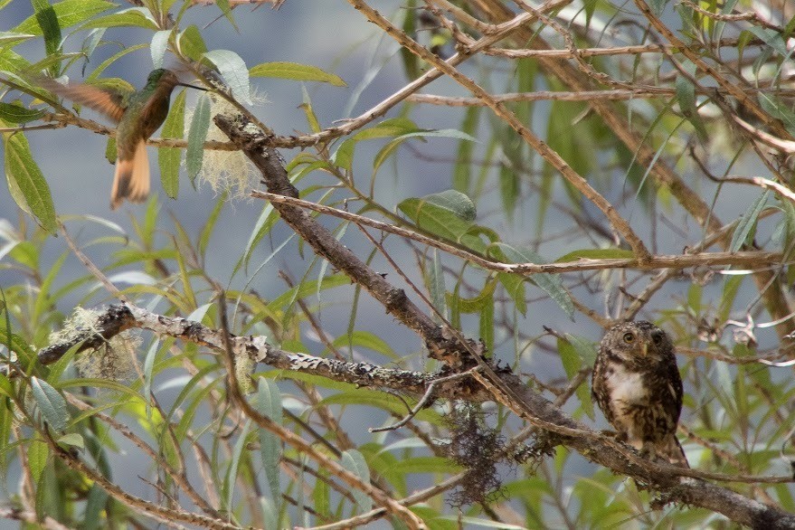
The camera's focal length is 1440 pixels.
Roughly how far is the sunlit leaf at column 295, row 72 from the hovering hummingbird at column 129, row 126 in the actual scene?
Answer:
approximately 15.4 cm
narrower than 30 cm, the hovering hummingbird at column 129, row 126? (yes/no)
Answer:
yes
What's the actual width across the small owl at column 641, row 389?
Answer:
approximately 8.3 cm
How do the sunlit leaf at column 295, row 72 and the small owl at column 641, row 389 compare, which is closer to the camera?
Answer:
the sunlit leaf
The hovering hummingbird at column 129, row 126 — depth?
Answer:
approximately 113.3 cm
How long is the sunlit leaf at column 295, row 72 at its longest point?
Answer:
approximately 7.0 cm
